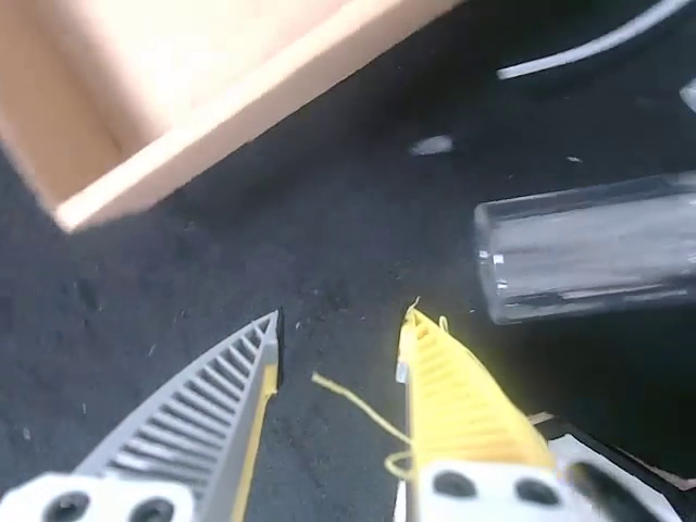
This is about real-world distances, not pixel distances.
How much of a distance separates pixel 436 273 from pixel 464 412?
4.16 inches

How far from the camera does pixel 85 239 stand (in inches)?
8.79

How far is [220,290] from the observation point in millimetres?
216

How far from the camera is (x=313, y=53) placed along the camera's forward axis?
12.8 cm

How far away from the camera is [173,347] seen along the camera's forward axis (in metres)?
0.23

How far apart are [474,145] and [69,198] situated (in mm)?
142

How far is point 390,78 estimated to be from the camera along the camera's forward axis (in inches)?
7.40

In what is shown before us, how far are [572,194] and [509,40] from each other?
0.197 feet

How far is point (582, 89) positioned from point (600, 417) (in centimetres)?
12.7

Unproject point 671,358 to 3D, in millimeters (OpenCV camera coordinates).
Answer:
(128, 40, 189)

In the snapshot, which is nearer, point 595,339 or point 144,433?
point 144,433

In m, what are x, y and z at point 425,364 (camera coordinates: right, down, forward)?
(0.020, 0.025, 0.112)

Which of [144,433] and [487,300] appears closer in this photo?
[144,433]

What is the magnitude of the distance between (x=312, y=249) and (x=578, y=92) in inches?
4.50

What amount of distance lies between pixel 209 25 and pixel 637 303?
196mm

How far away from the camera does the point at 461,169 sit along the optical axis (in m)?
0.19

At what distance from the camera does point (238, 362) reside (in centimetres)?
10.9

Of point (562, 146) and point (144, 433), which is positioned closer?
point (144, 433)

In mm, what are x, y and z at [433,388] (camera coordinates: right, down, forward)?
(21, 28, 104)

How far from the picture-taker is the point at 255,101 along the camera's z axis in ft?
0.44

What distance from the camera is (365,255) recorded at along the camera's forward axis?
20.1 centimetres
